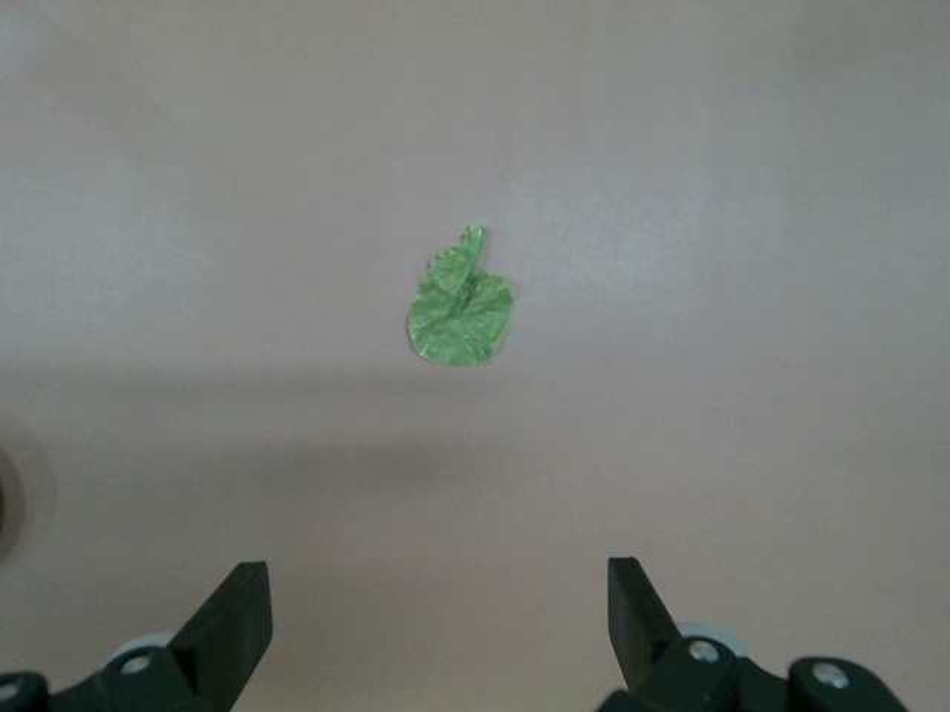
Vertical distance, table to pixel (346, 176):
0 cm
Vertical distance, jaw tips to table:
45 cm
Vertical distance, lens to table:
61 cm
